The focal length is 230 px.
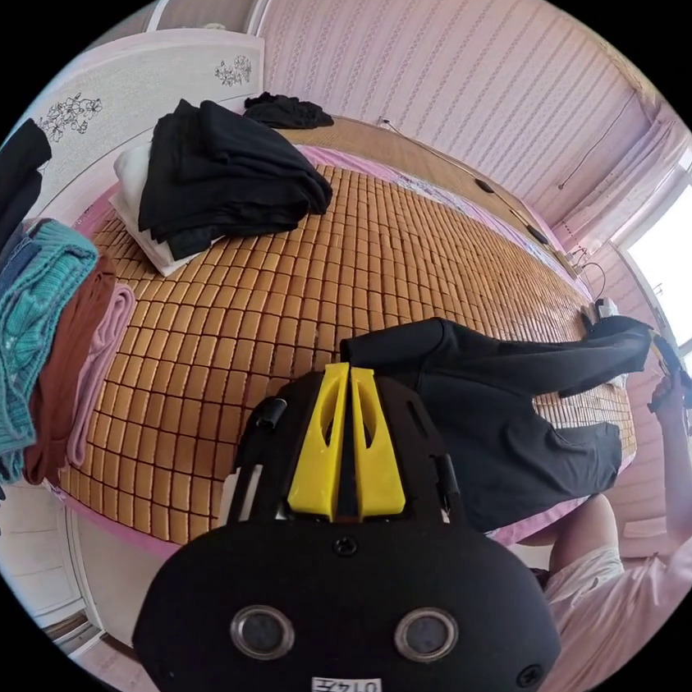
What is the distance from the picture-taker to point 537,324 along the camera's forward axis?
0.512m

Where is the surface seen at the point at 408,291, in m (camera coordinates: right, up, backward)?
(0.110, 0.097, -0.397)

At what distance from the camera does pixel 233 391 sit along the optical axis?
242 mm

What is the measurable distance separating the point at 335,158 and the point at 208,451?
2.854ft

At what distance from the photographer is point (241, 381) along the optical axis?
0.820 feet

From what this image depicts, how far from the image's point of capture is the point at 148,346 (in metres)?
0.237

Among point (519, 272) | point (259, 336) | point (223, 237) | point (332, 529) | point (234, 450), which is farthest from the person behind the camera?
point (519, 272)

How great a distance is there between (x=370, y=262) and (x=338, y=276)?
0.247 feet

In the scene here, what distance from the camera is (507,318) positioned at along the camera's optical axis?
472mm

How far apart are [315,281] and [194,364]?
0.689ft

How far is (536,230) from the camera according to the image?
3.168 ft

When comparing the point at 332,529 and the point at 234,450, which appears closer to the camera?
the point at 332,529

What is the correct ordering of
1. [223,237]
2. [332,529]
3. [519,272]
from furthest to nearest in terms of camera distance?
1. [519,272]
2. [223,237]
3. [332,529]

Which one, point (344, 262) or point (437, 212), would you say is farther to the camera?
point (437, 212)

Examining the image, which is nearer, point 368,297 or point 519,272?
point 368,297

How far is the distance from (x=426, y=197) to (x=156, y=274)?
0.773 metres

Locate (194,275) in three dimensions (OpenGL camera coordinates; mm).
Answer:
(-230, 111, -301)

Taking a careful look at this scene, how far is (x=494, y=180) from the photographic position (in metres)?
1.364

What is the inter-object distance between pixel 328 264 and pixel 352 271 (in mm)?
41

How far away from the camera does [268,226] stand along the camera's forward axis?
333mm

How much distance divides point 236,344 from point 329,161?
68.8 centimetres

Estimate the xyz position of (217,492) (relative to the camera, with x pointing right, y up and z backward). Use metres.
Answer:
(-0.137, -0.150, -0.188)

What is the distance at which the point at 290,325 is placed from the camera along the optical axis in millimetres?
298
